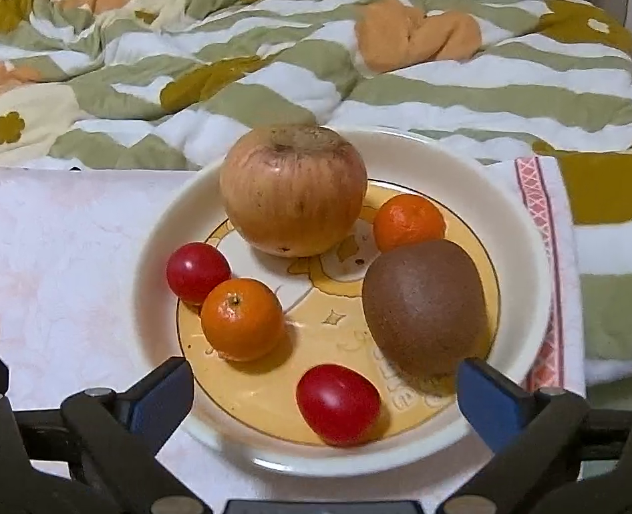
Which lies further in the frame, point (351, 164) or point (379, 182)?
point (379, 182)

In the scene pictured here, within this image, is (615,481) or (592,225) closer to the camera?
(615,481)

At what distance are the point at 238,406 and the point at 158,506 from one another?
0.162 metres

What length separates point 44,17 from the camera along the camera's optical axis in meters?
0.927

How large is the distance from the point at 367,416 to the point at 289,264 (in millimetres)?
103

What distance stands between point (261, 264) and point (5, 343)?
16.6cm

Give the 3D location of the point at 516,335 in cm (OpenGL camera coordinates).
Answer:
(8.6, -3.4, -20.2)

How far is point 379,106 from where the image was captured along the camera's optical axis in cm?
70.4

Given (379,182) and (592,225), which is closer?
(379,182)

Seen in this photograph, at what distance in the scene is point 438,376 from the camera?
20.1 cm

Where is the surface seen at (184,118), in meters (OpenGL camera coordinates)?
(-0.175, 0.183, -0.631)

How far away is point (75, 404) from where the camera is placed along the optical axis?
3.44 inches

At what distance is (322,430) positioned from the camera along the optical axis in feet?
0.624

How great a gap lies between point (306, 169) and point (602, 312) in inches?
11.89

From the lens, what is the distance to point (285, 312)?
0.249 metres

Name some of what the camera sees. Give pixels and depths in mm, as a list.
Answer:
- pink cloth [61,250]: 302 mm
- striped floral quilt [288,57]: 706 mm

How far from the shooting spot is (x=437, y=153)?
274 mm

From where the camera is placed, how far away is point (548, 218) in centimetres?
27.4
